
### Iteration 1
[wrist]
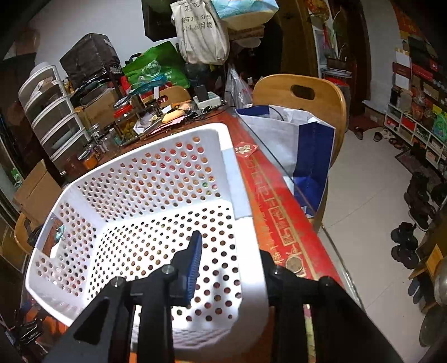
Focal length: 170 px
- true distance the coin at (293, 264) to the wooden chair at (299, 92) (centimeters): 61

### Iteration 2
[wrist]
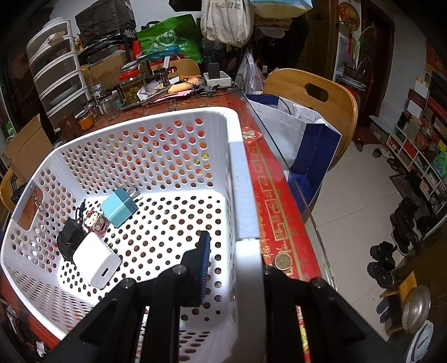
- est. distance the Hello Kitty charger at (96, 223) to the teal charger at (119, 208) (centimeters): 5
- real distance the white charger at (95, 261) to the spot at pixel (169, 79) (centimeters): 73
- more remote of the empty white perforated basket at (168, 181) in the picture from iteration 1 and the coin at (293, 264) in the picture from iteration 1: empty white perforated basket
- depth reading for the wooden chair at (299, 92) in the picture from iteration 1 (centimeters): 52
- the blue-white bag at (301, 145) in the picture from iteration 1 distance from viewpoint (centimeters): 45
